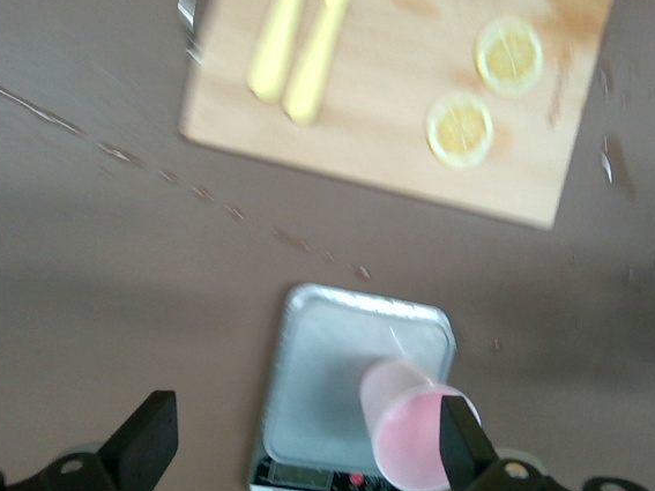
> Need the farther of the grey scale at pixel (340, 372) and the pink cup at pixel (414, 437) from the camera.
The grey scale
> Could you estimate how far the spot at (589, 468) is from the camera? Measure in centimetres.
45.2 centimetres
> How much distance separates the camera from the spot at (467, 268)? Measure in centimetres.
41.4 centimetres
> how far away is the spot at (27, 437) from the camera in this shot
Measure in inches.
15.2 inches
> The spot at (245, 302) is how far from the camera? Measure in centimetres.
39.5 centimetres
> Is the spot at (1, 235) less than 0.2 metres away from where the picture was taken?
No
